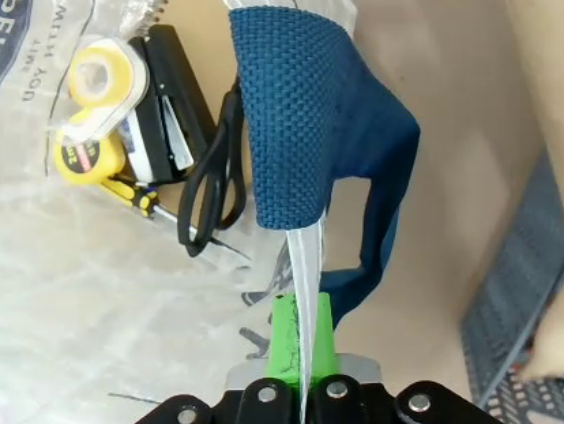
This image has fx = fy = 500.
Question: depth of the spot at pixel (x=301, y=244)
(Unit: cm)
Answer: The camera is 11 centimeters from the spot at pixel (x=301, y=244).

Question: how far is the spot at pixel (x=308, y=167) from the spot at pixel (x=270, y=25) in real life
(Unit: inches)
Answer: Around 1 inch.

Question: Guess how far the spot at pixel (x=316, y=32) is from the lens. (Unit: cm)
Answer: I'd estimate 10 centimeters.

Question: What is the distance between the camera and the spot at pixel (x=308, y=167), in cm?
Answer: I'd say 10 centimeters.

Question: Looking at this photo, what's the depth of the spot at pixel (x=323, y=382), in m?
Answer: 0.11 meters from the camera.

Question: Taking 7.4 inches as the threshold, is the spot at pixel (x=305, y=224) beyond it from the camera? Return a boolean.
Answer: false

